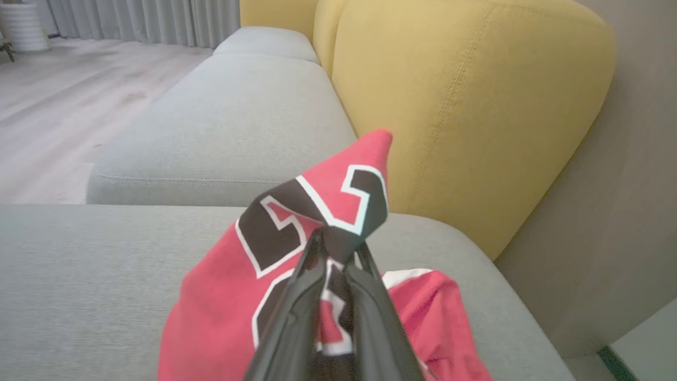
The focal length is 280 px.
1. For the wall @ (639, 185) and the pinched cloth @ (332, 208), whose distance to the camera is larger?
the wall
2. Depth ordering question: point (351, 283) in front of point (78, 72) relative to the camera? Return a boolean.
true
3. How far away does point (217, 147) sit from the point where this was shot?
~21.1 inches
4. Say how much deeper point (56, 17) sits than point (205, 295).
~103.3 inches
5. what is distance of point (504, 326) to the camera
~11.3 inches
